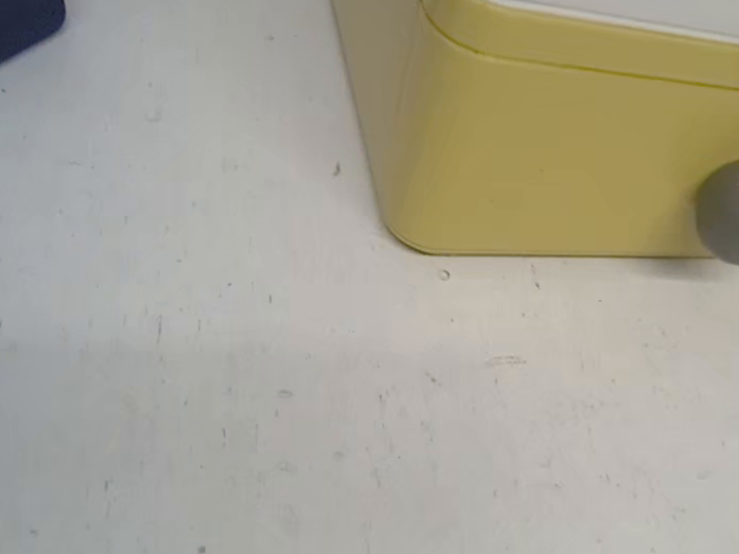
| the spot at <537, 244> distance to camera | 9 inches |
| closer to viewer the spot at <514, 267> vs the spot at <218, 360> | the spot at <218, 360> |
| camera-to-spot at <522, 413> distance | 7 inches |
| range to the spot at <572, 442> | 7 inches |
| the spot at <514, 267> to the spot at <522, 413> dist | 2 inches |
